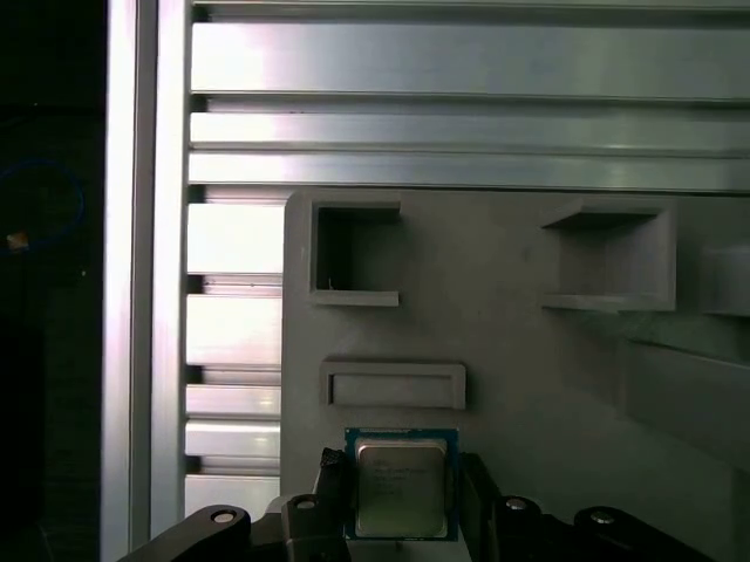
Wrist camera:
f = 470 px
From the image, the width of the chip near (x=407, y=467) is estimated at 3 cm.
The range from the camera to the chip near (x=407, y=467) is 15 cm.
